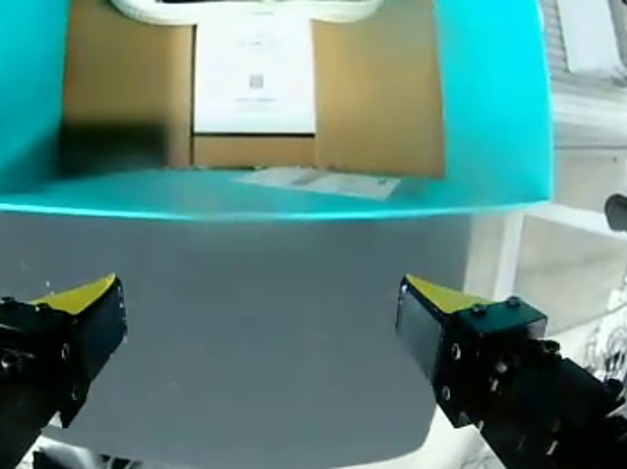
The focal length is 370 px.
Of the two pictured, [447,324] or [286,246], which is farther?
[286,246]

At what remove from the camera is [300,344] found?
389 mm

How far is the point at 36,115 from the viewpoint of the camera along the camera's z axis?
24.6cm

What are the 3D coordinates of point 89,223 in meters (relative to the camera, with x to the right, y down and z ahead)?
(-0.223, -0.002, 0.329)

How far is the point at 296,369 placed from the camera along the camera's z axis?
396mm

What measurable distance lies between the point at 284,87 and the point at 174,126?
0.109 metres

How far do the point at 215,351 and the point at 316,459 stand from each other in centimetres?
21.9

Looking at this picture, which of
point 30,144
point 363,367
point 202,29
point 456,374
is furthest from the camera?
point 363,367

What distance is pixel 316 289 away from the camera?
376 millimetres

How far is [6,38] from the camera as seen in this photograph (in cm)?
18.0

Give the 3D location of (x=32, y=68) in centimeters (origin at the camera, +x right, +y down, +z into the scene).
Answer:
(-23.7, -13.0, 22.7)

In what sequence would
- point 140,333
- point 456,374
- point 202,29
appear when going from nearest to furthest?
point 456,374
point 202,29
point 140,333

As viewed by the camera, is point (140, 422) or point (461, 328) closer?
point (461, 328)

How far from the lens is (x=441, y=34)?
1.055 feet

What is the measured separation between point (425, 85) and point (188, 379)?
15.70 inches

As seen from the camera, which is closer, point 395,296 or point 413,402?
point 395,296

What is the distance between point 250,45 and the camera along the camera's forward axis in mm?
311

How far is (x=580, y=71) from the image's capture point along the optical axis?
0.997 metres

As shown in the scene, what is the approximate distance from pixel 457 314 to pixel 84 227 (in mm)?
358

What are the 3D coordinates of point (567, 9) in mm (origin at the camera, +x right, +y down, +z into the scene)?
(961, -719, 938)

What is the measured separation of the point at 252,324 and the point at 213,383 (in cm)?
8.9

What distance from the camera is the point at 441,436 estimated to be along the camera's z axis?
142.4 centimetres

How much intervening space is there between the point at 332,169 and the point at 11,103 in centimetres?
28.8
